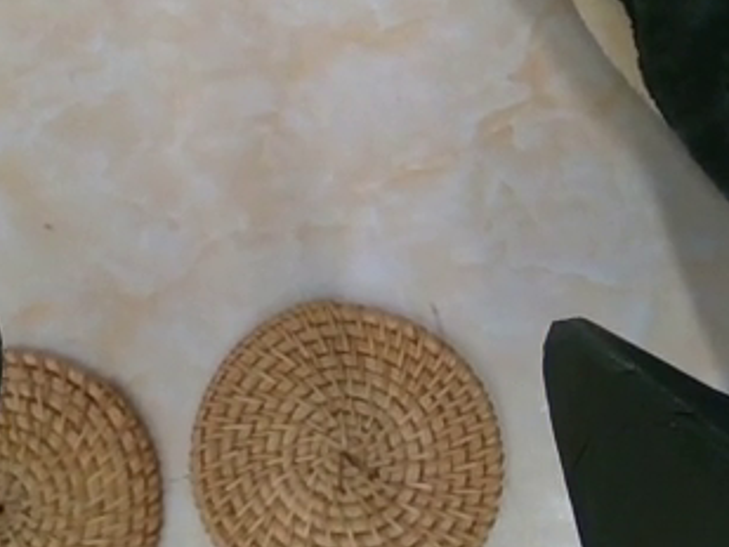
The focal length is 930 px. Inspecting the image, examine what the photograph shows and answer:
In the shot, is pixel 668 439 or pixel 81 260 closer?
pixel 668 439

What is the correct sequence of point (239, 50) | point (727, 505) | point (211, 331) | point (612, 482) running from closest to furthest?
point (727, 505) < point (612, 482) < point (211, 331) < point (239, 50)

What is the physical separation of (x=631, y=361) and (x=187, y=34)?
25.2 centimetres

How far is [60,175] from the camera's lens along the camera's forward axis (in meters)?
0.322

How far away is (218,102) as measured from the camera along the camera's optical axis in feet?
1.073

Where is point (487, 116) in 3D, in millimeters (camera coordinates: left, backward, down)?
(-43, -326, -55)

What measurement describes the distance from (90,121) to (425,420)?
6.21 inches

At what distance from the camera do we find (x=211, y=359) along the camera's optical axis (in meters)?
0.309

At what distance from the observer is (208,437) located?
300 millimetres

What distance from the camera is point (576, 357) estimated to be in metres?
0.138

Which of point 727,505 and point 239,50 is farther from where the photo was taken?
point 239,50

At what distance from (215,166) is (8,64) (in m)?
0.090

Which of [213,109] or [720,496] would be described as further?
[213,109]

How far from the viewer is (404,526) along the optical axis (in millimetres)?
295

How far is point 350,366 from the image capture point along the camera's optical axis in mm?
305

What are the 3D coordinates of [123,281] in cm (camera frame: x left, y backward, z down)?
(8.3, -31.4, 0.3)

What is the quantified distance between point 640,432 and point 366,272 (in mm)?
203

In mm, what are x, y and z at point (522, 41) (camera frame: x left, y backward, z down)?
(-56, -331, -83)

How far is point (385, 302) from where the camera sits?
0.312m

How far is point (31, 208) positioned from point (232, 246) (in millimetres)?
74

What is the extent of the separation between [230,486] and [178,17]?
16.9 centimetres

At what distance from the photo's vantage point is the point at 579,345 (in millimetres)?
138

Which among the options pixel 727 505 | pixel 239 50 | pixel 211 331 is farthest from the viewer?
pixel 239 50
